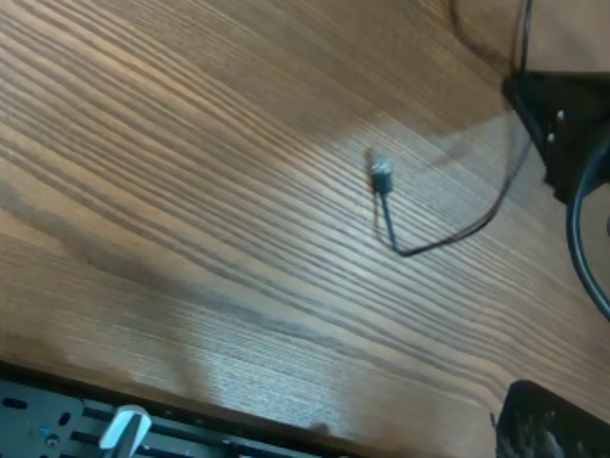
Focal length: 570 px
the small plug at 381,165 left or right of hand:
right
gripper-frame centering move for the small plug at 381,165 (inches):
4 to the right; 4 down
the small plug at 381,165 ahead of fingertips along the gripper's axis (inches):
13
